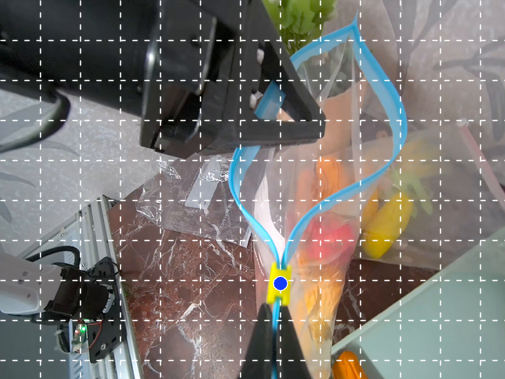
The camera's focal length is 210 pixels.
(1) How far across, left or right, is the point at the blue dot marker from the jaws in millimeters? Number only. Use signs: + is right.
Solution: 3
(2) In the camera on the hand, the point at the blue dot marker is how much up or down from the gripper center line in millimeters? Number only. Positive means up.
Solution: 18
